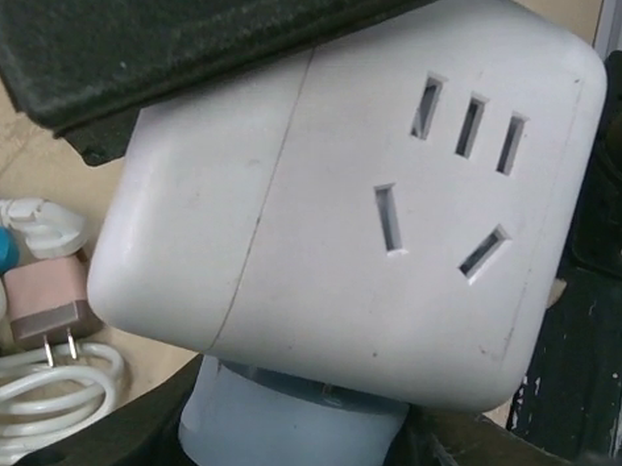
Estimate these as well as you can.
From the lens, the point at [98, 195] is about 15 in away.
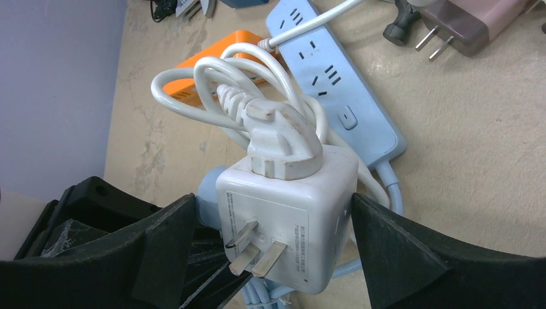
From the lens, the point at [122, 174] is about 20 in away.
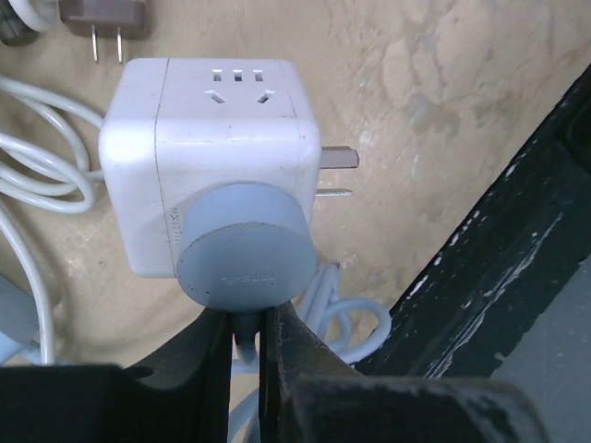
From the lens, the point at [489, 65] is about 12 in away.
